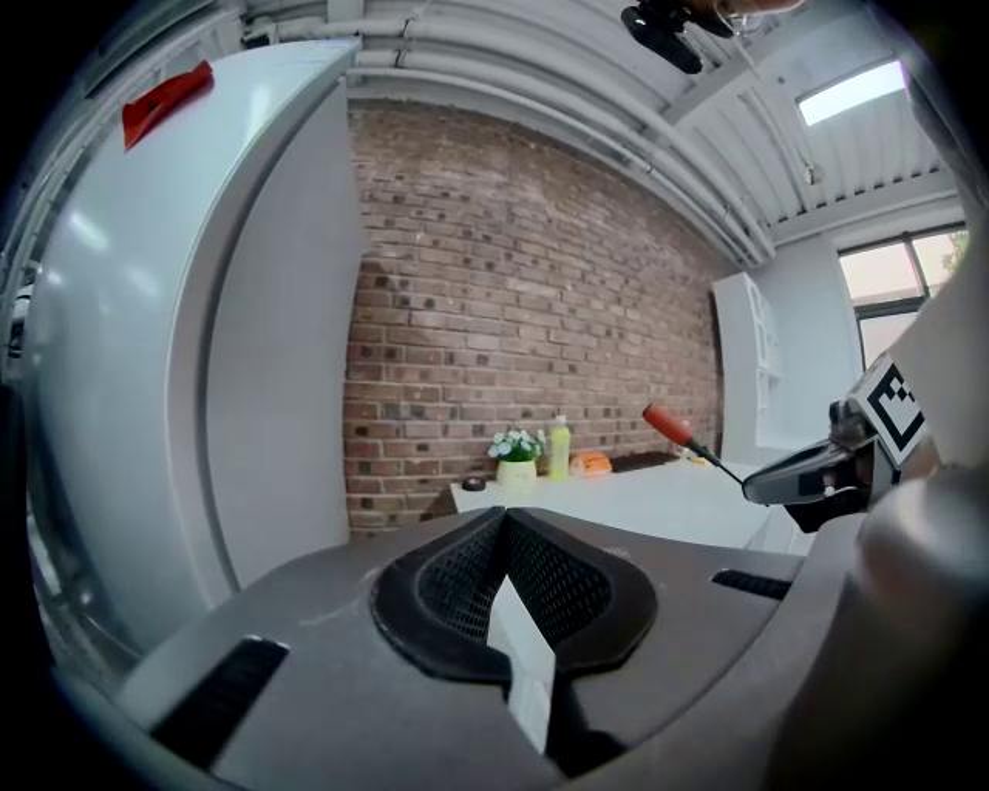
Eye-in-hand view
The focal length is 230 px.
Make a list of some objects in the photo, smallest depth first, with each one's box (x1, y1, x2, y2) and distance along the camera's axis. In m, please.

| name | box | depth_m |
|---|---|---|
| orange object | [643, 405, 692, 446] | 0.218 |
| potted white flower plant | [488, 429, 547, 488] | 0.695 |
| yellow-green bottle | [549, 416, 570, 482] | 0.756 |
| orange object | [569, 451, 612, 477] | 0.793 |

